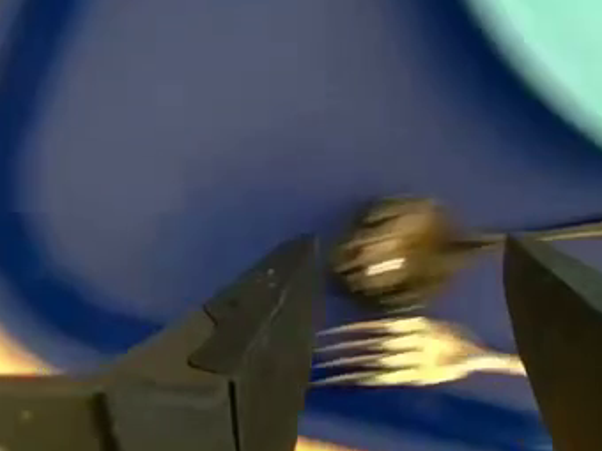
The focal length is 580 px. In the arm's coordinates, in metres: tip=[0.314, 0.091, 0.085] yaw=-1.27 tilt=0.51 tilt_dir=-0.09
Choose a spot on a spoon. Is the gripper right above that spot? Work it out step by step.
Spoon: pixel (402, 250)
Spot straight below the gripper: (339, 256)
Offset right in the image ≈ 0.020 m
Offset up in the image ≈ 0.002 m
Image right, in the arm's axes = (cos(yaw), sin(yaw)) = (cos(-1.27), sin(-1.27)) = (0.296, -0.955)
Image up, in the arm's axes = (-sin(yaw), cos(yaw)) = (0.955, 0.296)
Move = offset right × image right + offset up × image up = 0.020 × (0.296, -0.955) + 0.002 × (0.955, 0.296) = (0.008, -0.019) m
Goal = tip + move = (0.314, 0.091) + (0.008, -0.019) = (0.322, 0.072) m
Length of the move = √(0.008² + (-0.019)²) = 0.021 m
Lined up (within 0.02 m)? 0.021 ≥ 0.02, so no
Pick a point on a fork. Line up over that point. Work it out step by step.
Fork: pixel (395, 351)
Spot straight below the gripper: (339, 256)
Offset right in the image ≈ 0.019 m
Offset up in the image ≈ -0.032 m
Image right, in the arm's axes = (cos(yaw), sin(yaw)) = (cos(-1.27), sin(-1.27)) = (0.296, -0.955)
Image up, in the arm's axes = (-sin(yaw), cos(yaw)) = (0.955, 0.296)
Move = offset right × image right + offset up × image up = 0.019 × (0.296, -0.955) + (-0.032) × (0.955, 0.296) = (-0.025, -0.028) m
Goal = tip + move = (0.314, 0.091) + (-0.025, -0.028) = (0.289, 0.063) m
Length of the move = √((-0.025)² + (-0.028)²) = 0.038 m
Lined up before the move (within 0.02 m)? 0.038 ≥ 0.02, so no
